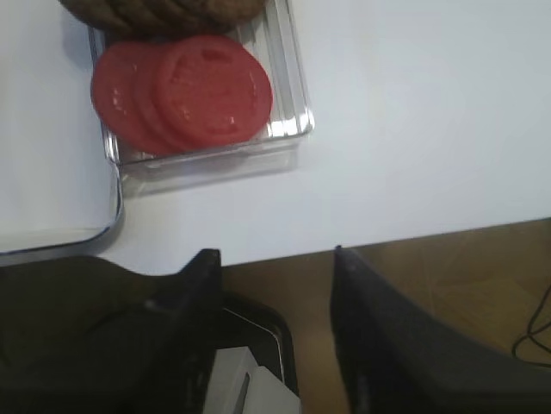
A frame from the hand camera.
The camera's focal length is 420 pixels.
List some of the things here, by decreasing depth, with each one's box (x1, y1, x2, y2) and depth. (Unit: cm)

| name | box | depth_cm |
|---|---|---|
| clear plastic tray | [90, 0, 313, 195] | 32.1 |
| white tray | [0, 0, 122, 265] | 31.1 |
| red round object | [155, 35, 273, 147] | 28.3 |
| brown object | [143, 0, 230, 34] | 27.5 |
| brown object | [109, 0, 177, 37] | 27.4 |
| red round object | [133, 44, 197, 151] | 27.1 |
| red round object | [91, 42, 176, 155] | 27.0 |

